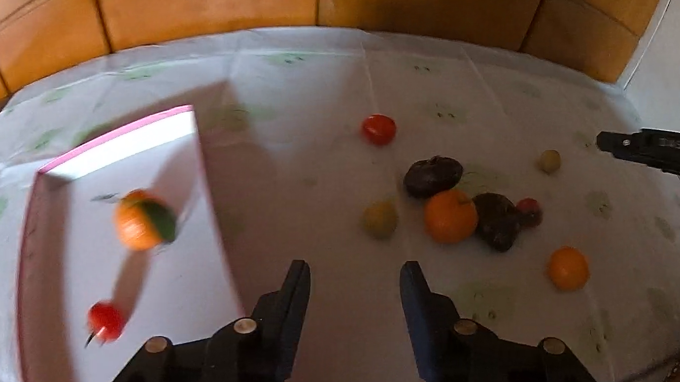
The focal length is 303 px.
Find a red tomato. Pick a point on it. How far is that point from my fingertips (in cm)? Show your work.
Where the fingertips would meet: pixel (352, 267), depth ≈ 13.1 cm
Red tomato: pixel (378, 129), depth ≈ 25.7 cm
Ahead = object depth - fingertip depth = 25.7 - 13.1 = 12.6 cm
Right of the fingertips ≈ 2.2 cm
Down from the fingertips ≈ -8.6 cm
Distance = sqrt(ahead^2 + right^2 + down^2) = sqrt(12.6^2 + 2.2^2 + (-8.6)^2) = 15.4 cm
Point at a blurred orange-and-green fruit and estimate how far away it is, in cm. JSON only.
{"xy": [144, 220], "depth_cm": 15.7}
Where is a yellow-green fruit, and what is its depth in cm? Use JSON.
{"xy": [381, 220], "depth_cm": 20.3}
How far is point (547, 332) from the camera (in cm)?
17.7
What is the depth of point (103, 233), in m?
0.176
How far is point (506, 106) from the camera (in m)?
0.347
